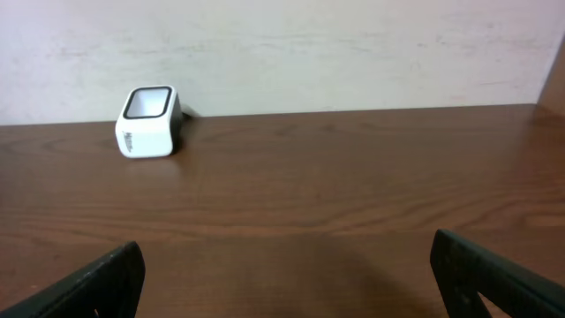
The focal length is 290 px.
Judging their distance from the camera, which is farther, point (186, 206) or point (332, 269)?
point (186, 206)

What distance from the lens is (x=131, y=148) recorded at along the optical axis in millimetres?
470

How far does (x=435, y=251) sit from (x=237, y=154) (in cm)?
40.7

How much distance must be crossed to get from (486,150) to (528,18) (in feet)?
0.918

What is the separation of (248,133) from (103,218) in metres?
0.275

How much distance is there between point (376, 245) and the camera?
0.305m

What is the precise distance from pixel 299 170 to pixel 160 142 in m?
0.231

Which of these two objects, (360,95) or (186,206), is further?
(360,95)

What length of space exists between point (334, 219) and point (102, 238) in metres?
0.271

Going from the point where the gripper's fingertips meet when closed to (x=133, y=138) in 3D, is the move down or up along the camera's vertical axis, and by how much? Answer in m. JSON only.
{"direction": "up", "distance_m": 0.066}

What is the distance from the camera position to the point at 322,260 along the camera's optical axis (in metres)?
0.291

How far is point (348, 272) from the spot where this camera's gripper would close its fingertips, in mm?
209

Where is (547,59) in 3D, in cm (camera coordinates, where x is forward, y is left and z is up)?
(55.9, -52.7, 19.3)

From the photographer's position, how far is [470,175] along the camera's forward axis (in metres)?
0.403

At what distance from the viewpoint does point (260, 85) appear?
58.5 centimetres

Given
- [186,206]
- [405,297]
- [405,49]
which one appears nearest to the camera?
[405,297]

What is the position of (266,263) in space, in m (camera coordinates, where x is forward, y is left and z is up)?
(0.291, 0.014, -0.108)

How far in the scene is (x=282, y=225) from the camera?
0.335m

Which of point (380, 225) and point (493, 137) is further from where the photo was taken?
point (493, 137)

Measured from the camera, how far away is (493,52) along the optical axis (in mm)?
552

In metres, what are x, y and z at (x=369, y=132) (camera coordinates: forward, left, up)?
(0.526, -0.164, 0.046)

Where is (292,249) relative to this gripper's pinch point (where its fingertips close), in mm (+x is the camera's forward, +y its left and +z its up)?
(210, -14, -63)

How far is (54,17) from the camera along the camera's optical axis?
0.520 m

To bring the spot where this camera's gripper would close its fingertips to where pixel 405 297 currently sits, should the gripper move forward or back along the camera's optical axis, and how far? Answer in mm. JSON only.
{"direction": "forward", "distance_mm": 158}

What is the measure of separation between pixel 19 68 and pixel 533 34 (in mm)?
999

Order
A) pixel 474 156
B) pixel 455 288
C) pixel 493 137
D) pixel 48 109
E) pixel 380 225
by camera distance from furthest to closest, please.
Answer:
pixel 48 109 > pixel 493 137 > pixel 474 156 > pixel 380 225 > pixel 455 288

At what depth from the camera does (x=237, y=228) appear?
33.6 centimetres
